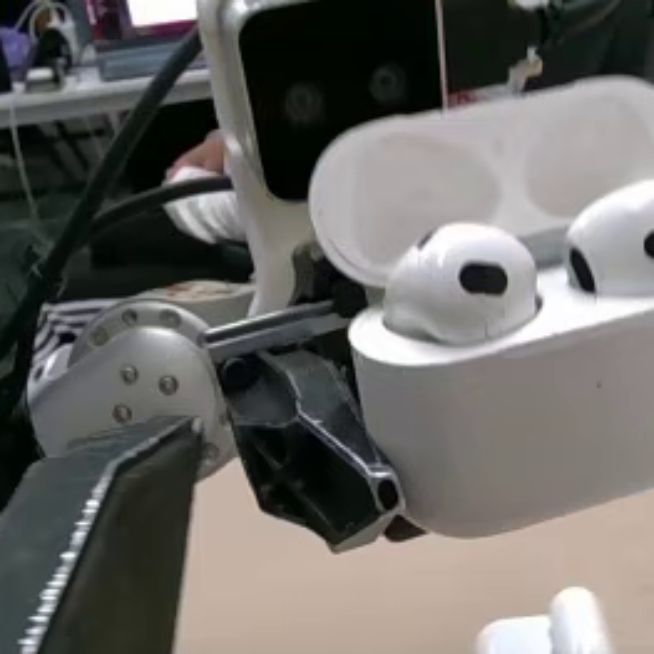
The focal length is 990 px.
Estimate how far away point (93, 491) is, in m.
0.076
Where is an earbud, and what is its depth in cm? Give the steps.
Location: (645, 242)
Endpoints: (642, 182), (642, 294)
Size in pixels = 294 − 182 = 112 px
Physical size ≈ 1.5 cm
Depth = focal length × physical size ÷ size in pixels = 990 × 1.5 ÷ 112 = 13.3 cm
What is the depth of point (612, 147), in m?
0.138
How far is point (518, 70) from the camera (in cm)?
22.4
